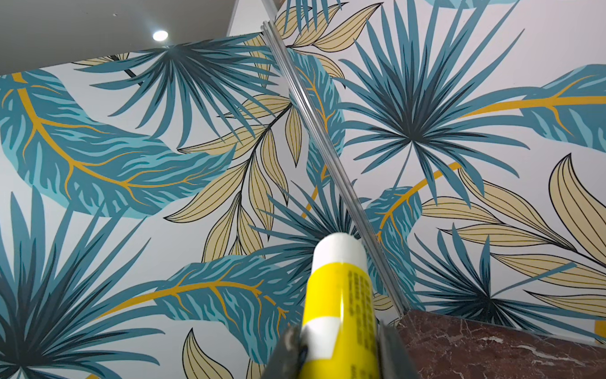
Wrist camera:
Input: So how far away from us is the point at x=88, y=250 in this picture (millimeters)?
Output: Its depth is about 665 millimeters.
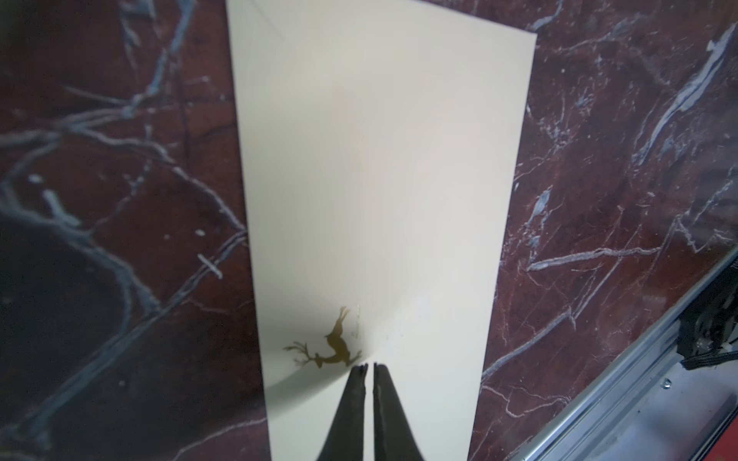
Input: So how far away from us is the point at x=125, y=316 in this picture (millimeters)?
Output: Its depth is about 73 millimeters.
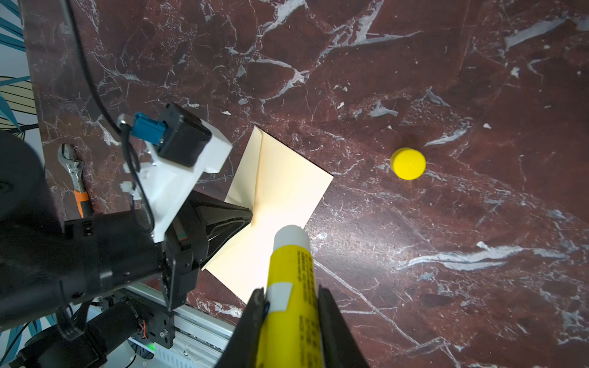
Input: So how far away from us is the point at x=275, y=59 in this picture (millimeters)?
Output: Its depth is about 239 millimeters.
